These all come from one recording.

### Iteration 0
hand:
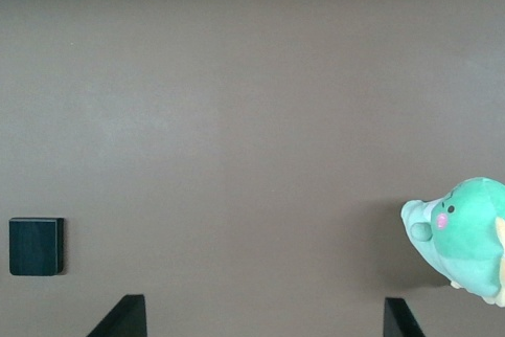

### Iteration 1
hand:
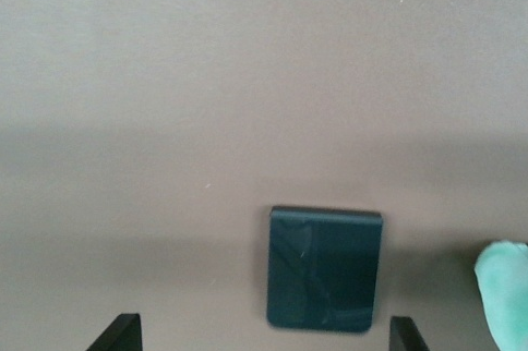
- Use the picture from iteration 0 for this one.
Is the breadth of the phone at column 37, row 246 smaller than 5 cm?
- No
